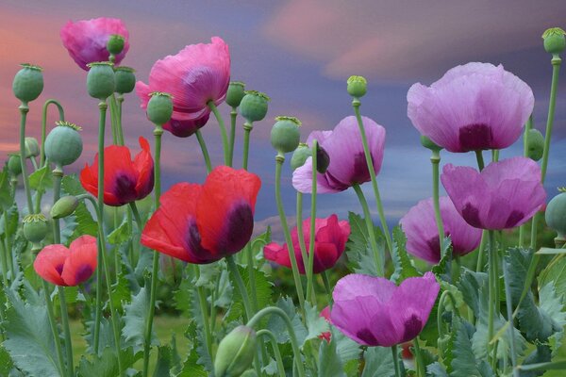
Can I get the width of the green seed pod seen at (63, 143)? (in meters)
0.035

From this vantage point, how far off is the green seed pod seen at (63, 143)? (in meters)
1.146

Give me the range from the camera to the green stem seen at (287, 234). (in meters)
1.042

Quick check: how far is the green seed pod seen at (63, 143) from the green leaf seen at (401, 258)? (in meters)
0.339

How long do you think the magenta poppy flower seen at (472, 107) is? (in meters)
0.101

